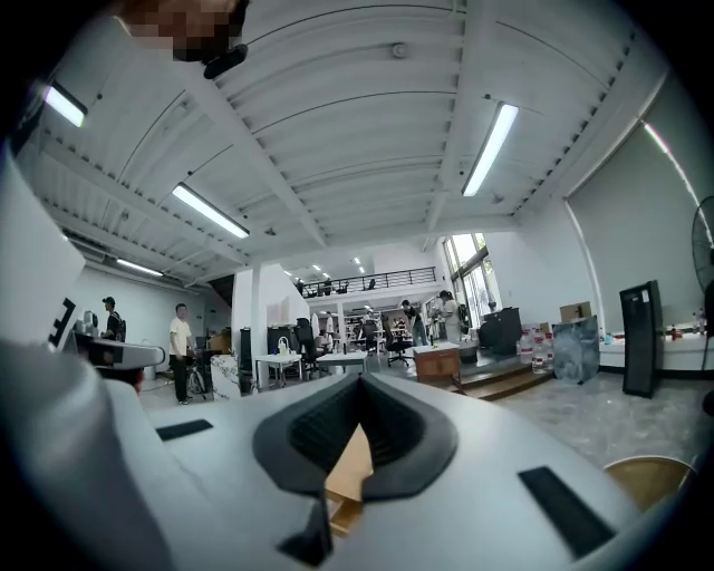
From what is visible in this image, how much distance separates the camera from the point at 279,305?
4.644 metres

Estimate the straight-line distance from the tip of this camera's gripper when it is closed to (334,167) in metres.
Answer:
2.176

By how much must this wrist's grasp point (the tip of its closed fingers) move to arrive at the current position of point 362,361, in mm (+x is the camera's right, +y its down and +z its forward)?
(48, 992, 2171)

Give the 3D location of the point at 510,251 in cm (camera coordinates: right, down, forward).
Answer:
(342.3, -83.8, 301.3)

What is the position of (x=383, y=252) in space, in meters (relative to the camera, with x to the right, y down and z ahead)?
(0.864, -1.283, 5.920)

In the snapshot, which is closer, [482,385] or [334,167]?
[334,167]

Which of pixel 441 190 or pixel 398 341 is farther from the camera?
pixel 398 341

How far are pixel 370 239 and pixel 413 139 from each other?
1778 millimetres

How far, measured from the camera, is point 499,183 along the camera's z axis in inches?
74.15

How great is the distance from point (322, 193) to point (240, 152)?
3.750 ft

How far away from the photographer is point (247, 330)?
3302 mm

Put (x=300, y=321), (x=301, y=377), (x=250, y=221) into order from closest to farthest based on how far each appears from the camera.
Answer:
(x=250, y=221) → (x=301, y=377) → (x=300, y=321)

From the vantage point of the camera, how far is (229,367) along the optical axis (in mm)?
2346

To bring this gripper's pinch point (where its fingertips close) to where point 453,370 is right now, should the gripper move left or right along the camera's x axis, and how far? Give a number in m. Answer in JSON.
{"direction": "right", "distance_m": 1.346}

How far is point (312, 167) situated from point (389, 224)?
172.2cm

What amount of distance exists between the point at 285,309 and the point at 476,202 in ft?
16.816

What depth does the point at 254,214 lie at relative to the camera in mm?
2241

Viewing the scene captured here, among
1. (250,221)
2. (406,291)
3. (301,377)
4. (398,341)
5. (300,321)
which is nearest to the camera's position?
(250,221)

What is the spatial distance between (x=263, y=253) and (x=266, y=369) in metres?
2.426

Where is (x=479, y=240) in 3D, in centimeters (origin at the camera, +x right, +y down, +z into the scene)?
(372.7, -149.6, 448.6)

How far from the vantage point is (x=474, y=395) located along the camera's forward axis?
5.758 feet

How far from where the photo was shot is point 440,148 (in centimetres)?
146.7

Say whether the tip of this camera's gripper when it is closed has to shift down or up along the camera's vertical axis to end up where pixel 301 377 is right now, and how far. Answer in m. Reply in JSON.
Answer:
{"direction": "down", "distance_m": 1.549}

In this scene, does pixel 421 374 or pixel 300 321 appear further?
pixel 300 321

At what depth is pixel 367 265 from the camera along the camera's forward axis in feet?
19.319

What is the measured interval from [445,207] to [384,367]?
339.1 cm

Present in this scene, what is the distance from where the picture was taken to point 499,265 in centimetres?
349.4
